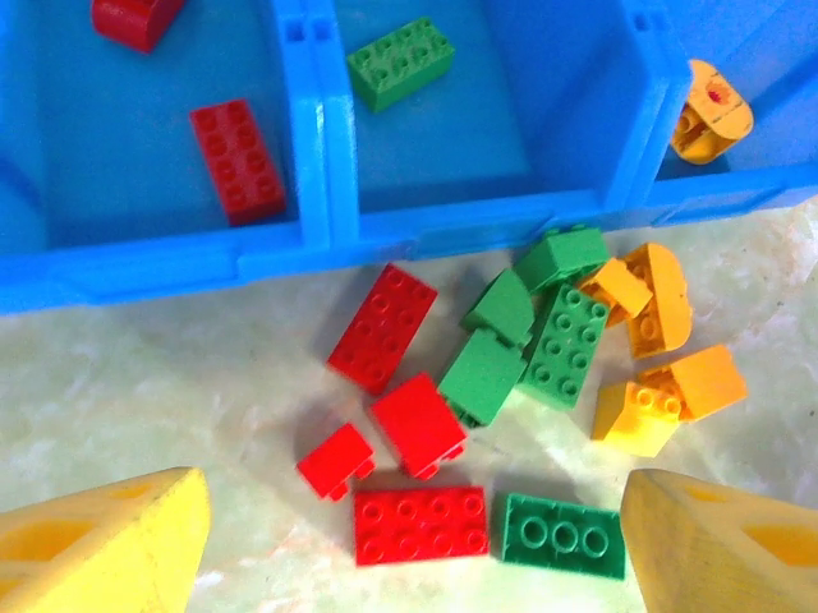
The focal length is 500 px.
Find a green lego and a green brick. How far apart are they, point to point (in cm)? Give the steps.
Green lego: at (396, 64), depth ≈ 29.6 cm
Green brick: at (569, 325), depth ≈ 27.4 cm
Offset in the image plane ≈ 18.1 cm
Depth offset = 29.6 - 27.4 = 2.2 cm
Total distance = sqrt(offset in the image plane^2 + depth offset^2) = sqrt(18.1^2 + 2.2^2) = 18.2 cm
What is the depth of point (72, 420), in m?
0.238
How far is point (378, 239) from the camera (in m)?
0.232
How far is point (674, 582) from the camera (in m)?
0.077
